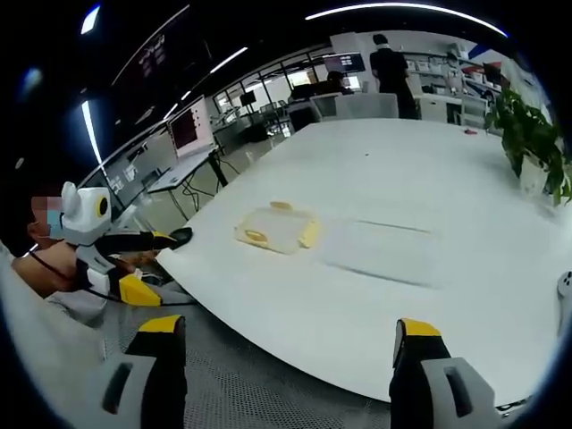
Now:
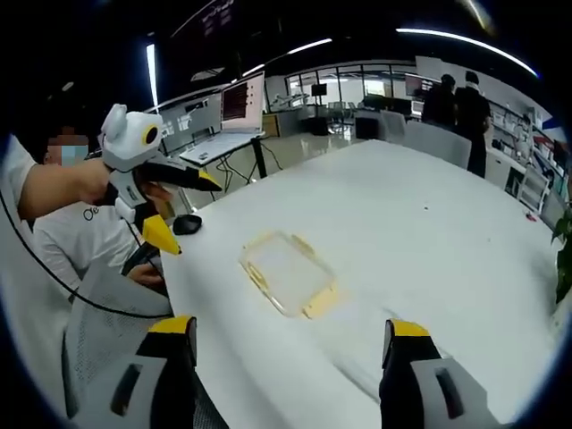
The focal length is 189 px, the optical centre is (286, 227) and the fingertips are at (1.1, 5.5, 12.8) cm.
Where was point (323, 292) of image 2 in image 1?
[309, 226]
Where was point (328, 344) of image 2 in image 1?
[328, 258]
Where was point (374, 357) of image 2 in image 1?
[367, 253]
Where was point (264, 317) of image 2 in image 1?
[271, 262]
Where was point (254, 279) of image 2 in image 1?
[252, 242]
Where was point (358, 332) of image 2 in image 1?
[347, 241]
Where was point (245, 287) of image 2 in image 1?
[247, 251]
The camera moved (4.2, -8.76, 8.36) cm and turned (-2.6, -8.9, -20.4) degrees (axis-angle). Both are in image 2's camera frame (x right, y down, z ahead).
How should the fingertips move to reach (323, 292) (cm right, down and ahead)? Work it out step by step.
Same point in image 1: (309, 226)
Lens distortion: small
Corrected for the turn = (309, 226) rotated by (2.6, 8.9, 20.4) degrees = (339, 231)
Shift in y = 231 - 292 = -61 px
Pixels from centre = 231 - 227 = 4 px
Depth = (focal length * move down - pixels from centre * move ahead) / shift = (189 * (-8.76) - 4 * 8.36) / (-61) = (-1655.64 - 33.44) / (-61) = -1689.08 / (-61) = 27.7 cm
Right of the camera: about 5.7 cm
Down from the camera: about 10.2 cm
From the fingertips = (right, down, depth) - fingertips = (5.7, 10.2, 27.7) - (1.1, 5.5, 12.8) = (4.6, 4.7, 14.9) cm
Between the fingers? no
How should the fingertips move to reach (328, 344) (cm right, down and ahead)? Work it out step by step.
Same point in image 1: (328, 258)
Lens distortion: too large to triangulate
Estimated depth: about 20.6 cm
Right of the camera: about 5.4 cm
Down from the camera: about 15.2 cm
From the fingertips = (right, down, depth) - fingertips = (5.4, 15.2, 20.6) - (1.1, 5.5, 12.8) = (4.3, 9.7, 7.8) cm
Between the fingers? no
